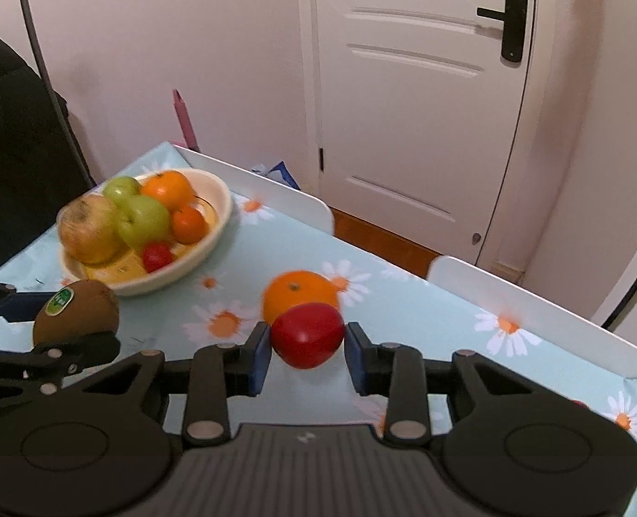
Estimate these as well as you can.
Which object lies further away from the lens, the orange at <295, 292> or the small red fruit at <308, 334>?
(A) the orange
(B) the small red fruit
(A)
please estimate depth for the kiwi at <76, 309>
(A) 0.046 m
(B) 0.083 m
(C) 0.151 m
(C)
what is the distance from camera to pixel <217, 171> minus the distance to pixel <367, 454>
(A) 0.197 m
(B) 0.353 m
(B)
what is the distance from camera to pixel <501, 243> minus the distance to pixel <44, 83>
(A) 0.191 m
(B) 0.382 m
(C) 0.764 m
(C)
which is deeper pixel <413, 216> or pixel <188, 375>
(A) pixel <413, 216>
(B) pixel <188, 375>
(A)
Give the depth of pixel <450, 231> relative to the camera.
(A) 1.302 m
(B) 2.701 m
(A)
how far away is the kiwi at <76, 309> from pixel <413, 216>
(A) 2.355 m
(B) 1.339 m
(B)
